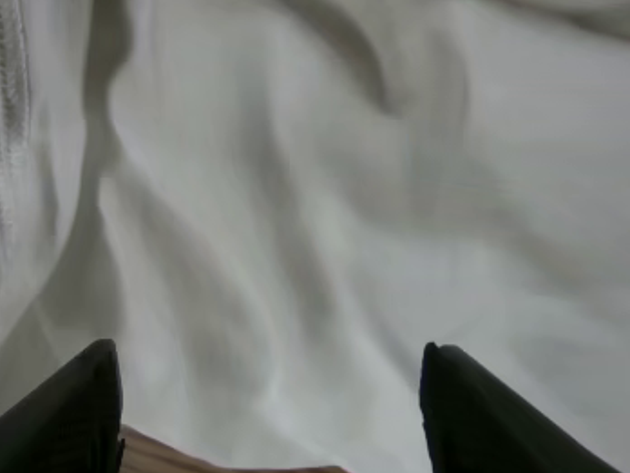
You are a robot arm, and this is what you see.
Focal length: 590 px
how much do we translate the arm in the plane normal to the approach direction to target the white cloth at column 303, row 140
Use a full sentence. -> For the TCP to aim directly at the white cloth at column 303, row 140, the required in-plane correction is 0.5 cm to the right and 1.2 cm up.
How far should I advance the hand so its fingertips are level with the white cloth at column 303, row 140? Use a full sentence. -> In the pointing direction, the distance still to close between the jaws and the white cloth at column 303, row 140 is 6.6 cm.
